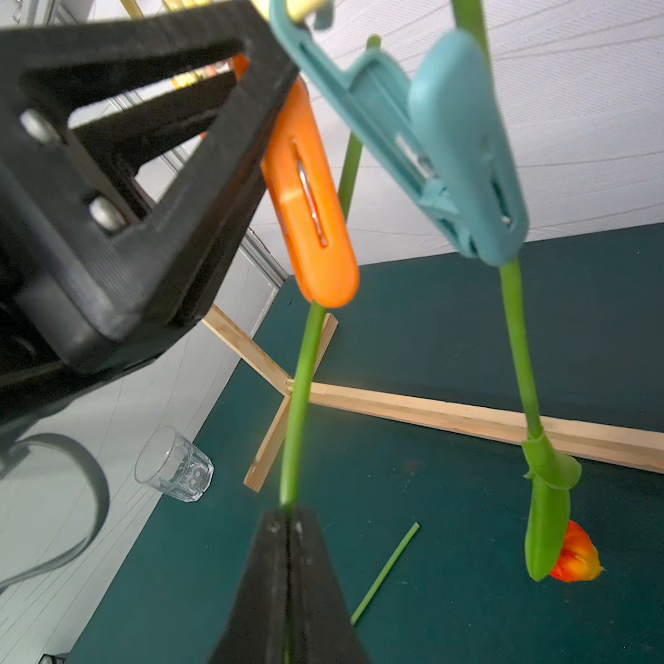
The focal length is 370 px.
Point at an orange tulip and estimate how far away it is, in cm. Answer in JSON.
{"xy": [579, 559], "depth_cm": 24.6}
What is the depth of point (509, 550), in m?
0.300
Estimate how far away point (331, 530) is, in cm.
40.4
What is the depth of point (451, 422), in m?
0.377
